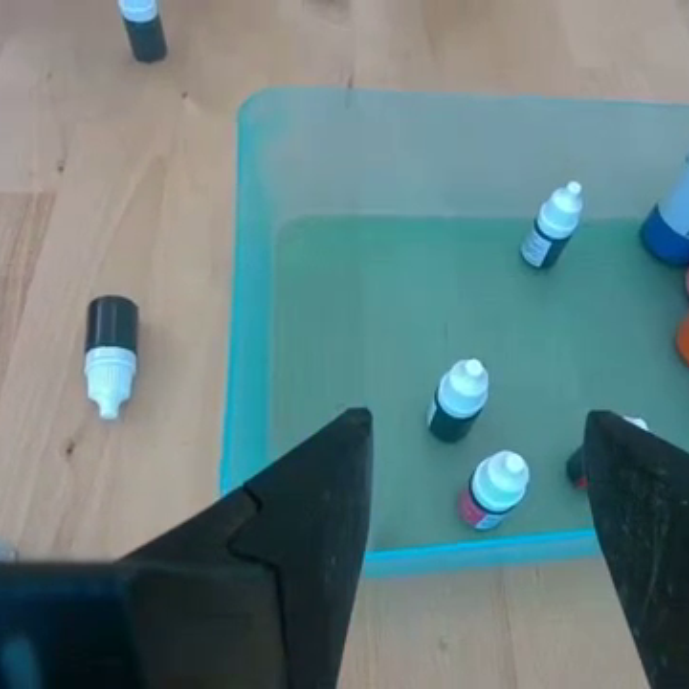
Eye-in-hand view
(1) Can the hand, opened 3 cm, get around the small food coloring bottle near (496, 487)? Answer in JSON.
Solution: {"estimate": true}
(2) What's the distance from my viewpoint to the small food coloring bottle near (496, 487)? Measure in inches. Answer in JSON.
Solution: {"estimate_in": 8.1}
